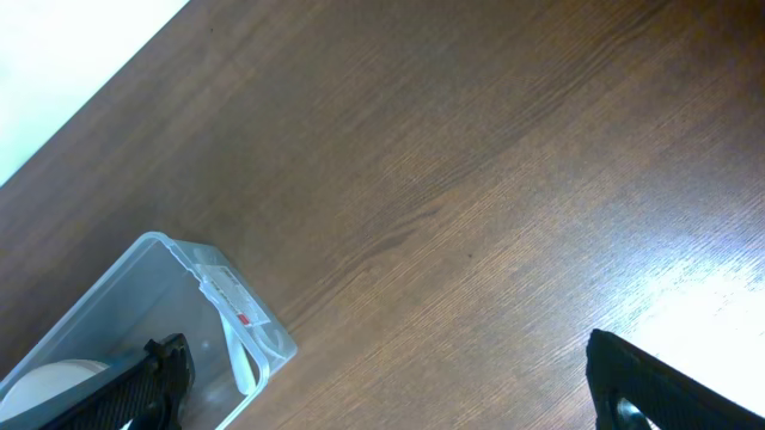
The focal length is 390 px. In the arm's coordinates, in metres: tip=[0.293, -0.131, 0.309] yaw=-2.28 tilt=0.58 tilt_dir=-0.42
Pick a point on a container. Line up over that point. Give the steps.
Container: at (171, 290)
Where the gripper would land: (436, 284)
Error right in the picture ≈ -0.315 m
Error up in the picture ≈ -0.014 m
Picture right, in the arm's axes = (cos(yaw), sin(yaw)) = (cos(-2.28), sin(-2.28)) = (-0.651, -0.759)
Picture up, in the arm's axes = (-sin(yaw), cos(yaw)) = (0.759, -0.651)
Move = error right · picture right + error up · picture up = -0.315 · (-0.651, -0.759) + (-0.014) · (0.759, -0.651) = (0.194, 0.248) m
New position = tip + move = (0.293, -0.131) + (0.194, 0.248) = (0.487, 0.117) m
Length of the move = √(0.194² + 0.248²) = 0.315 m
Lined up before moving (within 0.02 m)? 0.315 ≥ 0.02, so no
